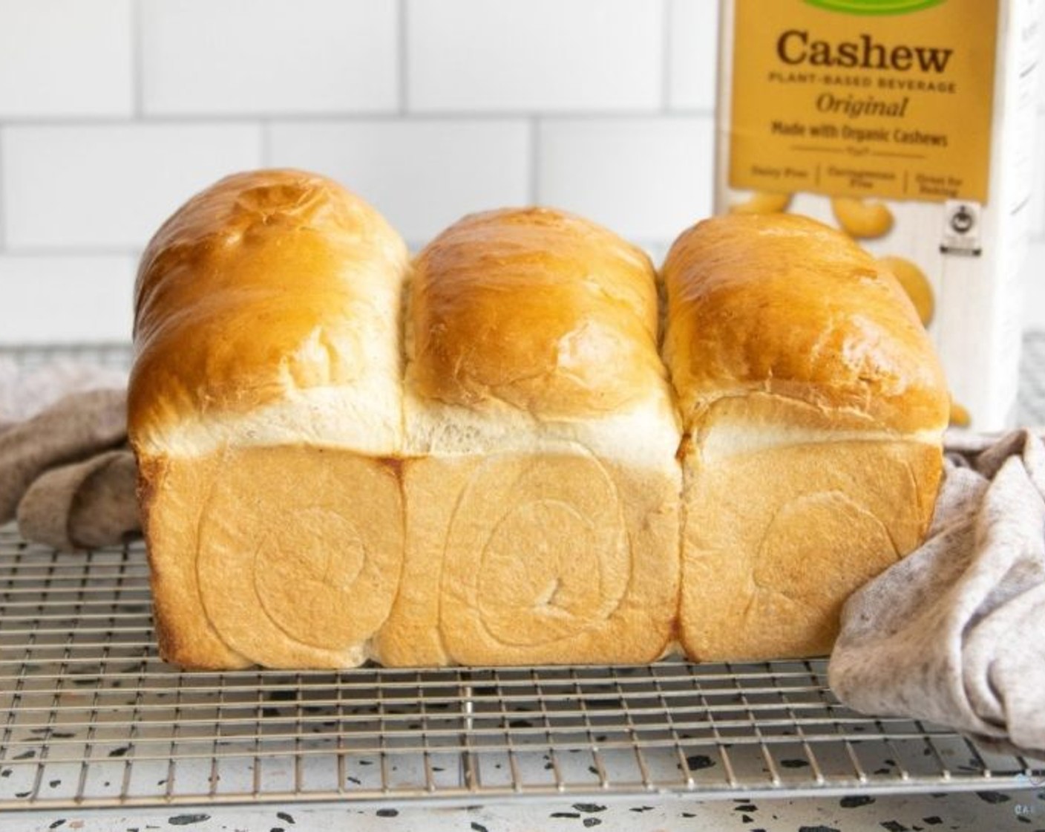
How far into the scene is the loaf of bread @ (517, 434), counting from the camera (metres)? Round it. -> 0.72 metres
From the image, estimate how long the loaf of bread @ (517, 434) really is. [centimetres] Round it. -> 22 centimetres
